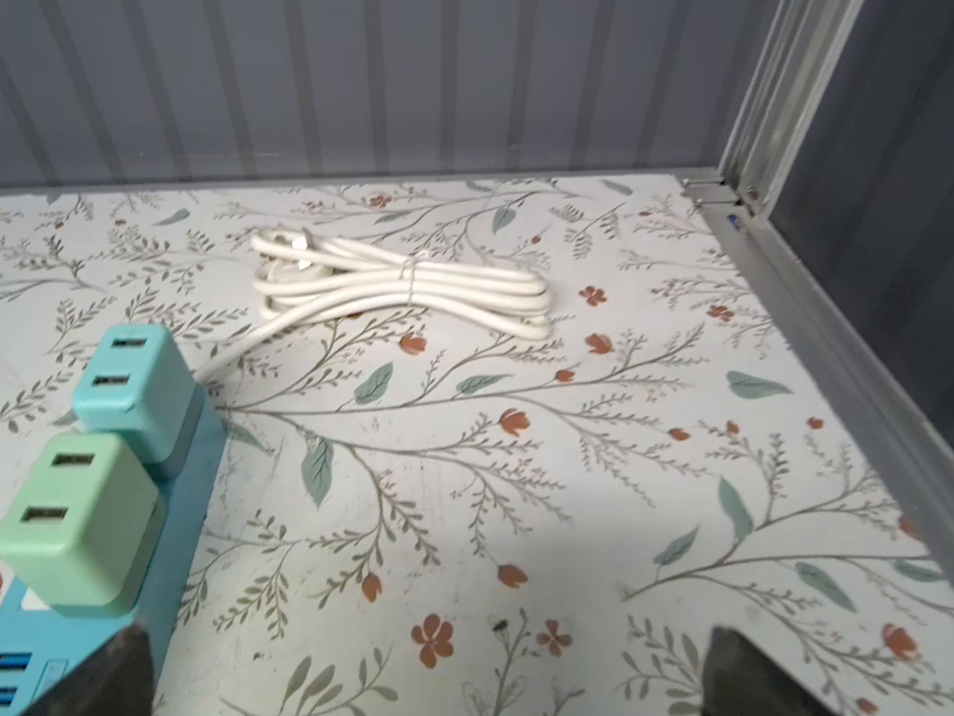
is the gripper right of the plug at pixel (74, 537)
Yes.
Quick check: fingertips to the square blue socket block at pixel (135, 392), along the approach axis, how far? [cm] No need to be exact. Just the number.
11
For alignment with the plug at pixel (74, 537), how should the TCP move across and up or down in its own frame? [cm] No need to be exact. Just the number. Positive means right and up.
-10, -3
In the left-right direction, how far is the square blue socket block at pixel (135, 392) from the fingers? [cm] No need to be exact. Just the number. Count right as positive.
-10
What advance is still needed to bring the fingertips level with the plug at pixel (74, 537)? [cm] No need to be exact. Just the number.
6
